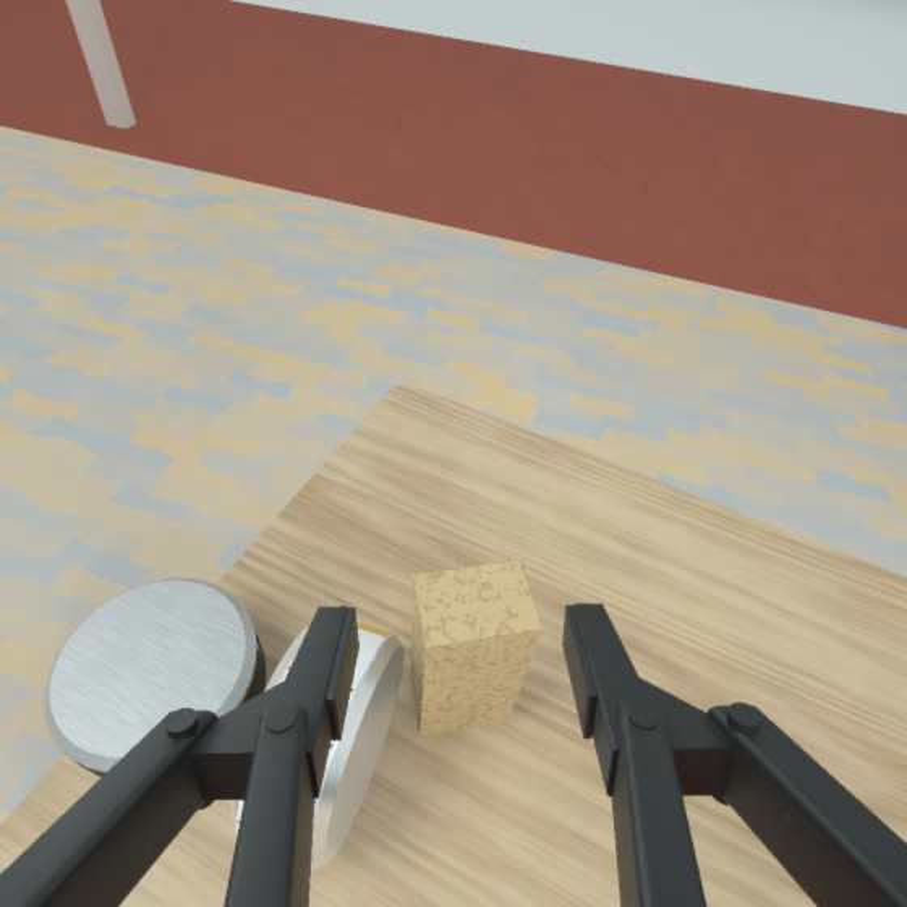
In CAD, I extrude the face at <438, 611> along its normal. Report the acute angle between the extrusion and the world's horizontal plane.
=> 90°.
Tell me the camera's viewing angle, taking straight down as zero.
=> 43°.
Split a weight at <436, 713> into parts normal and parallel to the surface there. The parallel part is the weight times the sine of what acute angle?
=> 90°.
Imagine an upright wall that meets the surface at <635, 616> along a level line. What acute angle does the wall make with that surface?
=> 90°.
